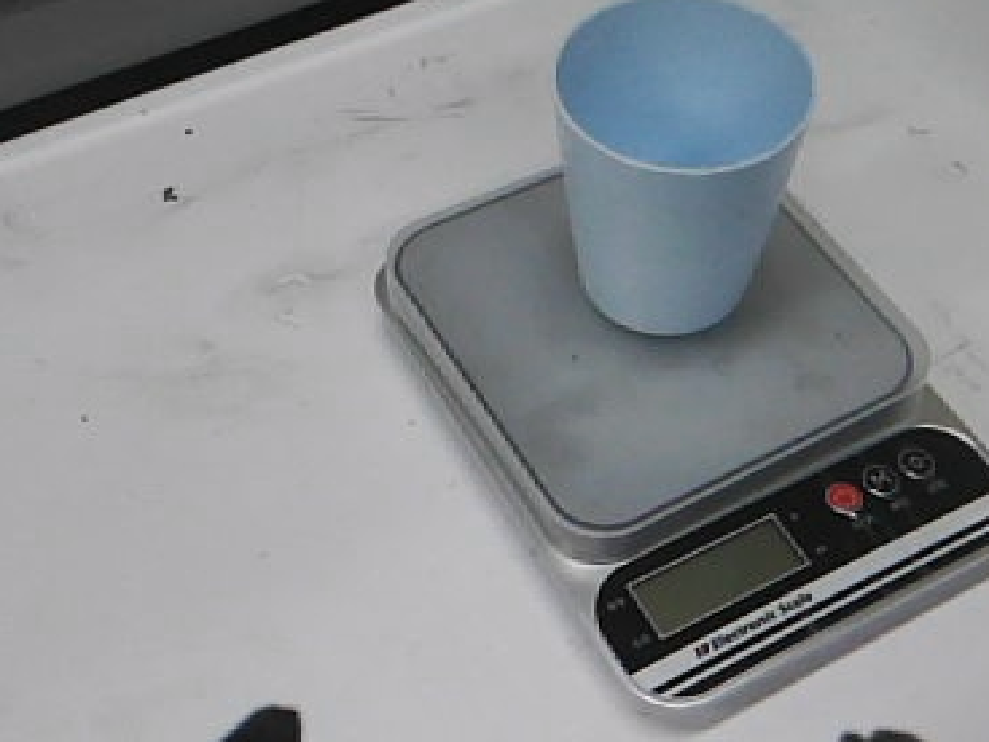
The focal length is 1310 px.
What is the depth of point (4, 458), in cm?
44.4
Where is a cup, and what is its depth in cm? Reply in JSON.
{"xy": [686, 92], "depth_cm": 41.4}
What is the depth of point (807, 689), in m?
0.40
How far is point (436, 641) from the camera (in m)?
0.41
